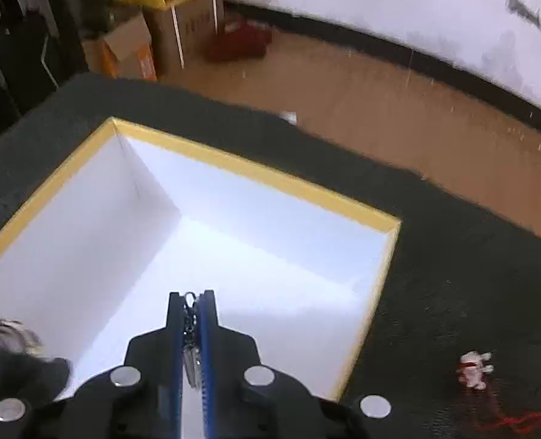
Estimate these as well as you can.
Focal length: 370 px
Q1. does the spot at <303, 112> sit closer to the lens than the dark patterned cloth located at <492, 302> does
Write 1 for yes and 0 for no.
A1. 0

Q2. If I'm looking through this camera, how far away is the small white charm located at <474, 368>?
A2. It's 0.280 m away.

Q3. distance from the dark patterned cloth located at <492, 302> to the small white charm located at <474, 368>?
A3. Looks like 0.074 m.

Q4. From where the camera stands, is the spot at <228, 117> or the spot at <416, 247> closer?
A4. The spot at <416, 247>.

Q5. Depth reading at the spot at <196, 90>?
A5. Its depth is about 1.218 m.

Q6. the depth at the spot at <209, 406>?
A6. The depth is 0.073 m.

